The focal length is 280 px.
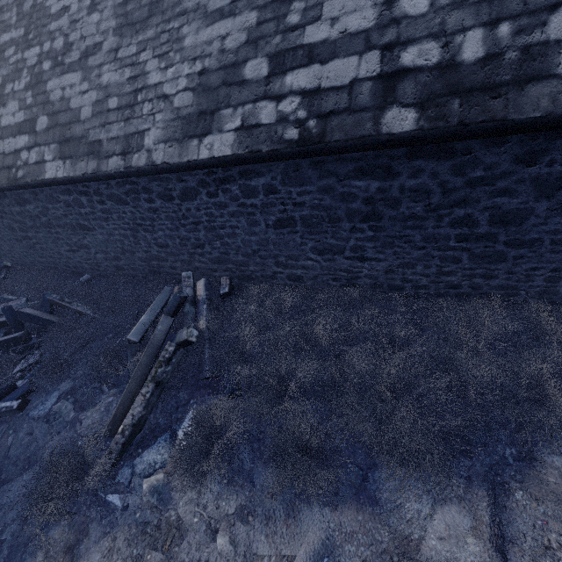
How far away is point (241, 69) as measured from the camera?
142 inches

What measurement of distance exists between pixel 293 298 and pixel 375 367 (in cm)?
194

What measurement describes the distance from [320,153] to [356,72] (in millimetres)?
897

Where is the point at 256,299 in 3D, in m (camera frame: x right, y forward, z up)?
(-0.45, 5.25, -0.34)

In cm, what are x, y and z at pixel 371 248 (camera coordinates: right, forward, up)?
(135, 421, 48)

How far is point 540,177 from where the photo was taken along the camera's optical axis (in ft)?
9.58

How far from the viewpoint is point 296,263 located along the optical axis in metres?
4.92

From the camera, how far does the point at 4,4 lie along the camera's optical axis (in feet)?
19.7

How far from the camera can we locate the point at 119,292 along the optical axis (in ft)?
21.3

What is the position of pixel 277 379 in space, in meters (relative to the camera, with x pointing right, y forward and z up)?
(-0.05, 4.12, -1.45)

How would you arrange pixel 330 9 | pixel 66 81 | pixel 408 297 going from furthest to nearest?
1. pixel 66 81
2. pixel 408 297
3. pixel 330 9

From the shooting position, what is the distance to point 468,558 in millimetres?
2600

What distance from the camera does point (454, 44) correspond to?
272 centimetres

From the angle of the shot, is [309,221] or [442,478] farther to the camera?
[309,221]

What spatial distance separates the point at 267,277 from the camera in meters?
5.42

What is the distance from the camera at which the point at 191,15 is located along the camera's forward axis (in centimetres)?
403

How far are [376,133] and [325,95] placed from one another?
2.60 feet

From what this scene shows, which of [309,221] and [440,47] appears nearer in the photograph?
[440,47]

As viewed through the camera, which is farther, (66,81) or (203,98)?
(66,81)

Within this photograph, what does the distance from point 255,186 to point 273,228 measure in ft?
2.42

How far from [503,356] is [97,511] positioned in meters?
5.53

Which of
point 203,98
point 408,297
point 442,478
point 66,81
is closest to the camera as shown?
point 442,478

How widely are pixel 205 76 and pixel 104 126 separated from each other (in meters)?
2.01
